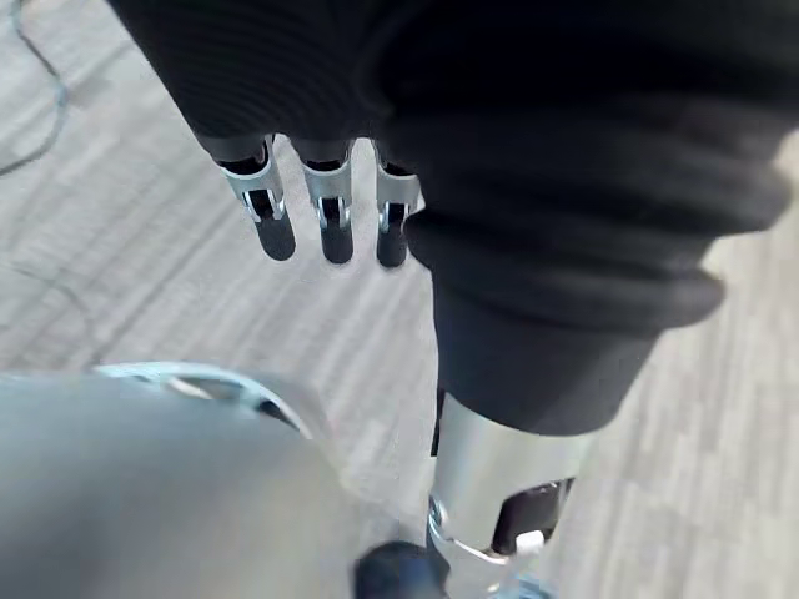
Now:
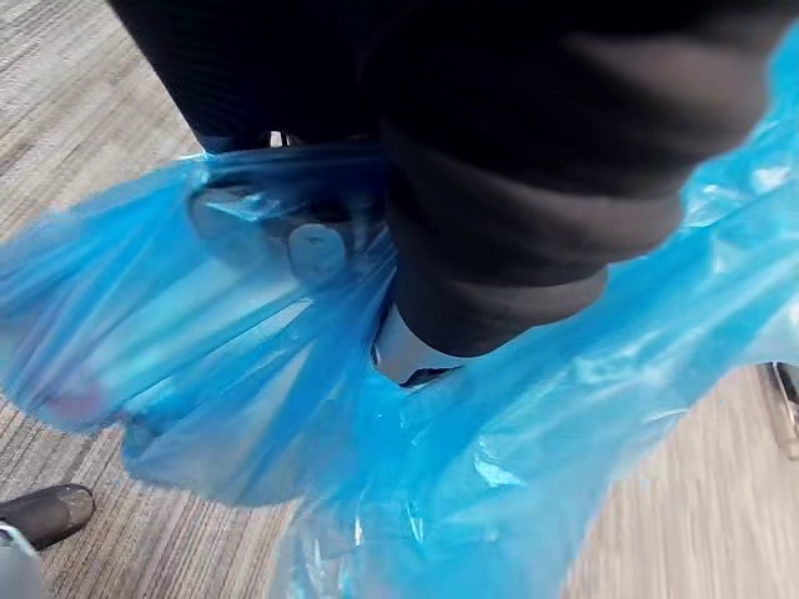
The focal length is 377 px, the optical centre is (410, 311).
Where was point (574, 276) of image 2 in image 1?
on the gripper
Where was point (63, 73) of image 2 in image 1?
out of view
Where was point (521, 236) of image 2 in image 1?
on the gripper
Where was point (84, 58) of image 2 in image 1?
out of view
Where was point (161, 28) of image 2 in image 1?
on the gripper
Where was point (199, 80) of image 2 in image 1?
on the gripper
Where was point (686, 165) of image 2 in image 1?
on the gripper
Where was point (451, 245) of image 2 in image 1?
on the gripper
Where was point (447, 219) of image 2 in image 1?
on the gripper
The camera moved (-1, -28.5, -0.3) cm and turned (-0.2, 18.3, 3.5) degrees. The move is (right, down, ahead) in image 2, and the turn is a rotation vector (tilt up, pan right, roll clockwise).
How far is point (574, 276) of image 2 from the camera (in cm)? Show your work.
In image 1: it moves with the camera, so can't triangulate
Depth by eye ≈ 6.9 cm
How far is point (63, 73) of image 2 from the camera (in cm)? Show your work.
In image 1: out of view, so can't triangulate
Depth by eye ≈ 59.2 cm
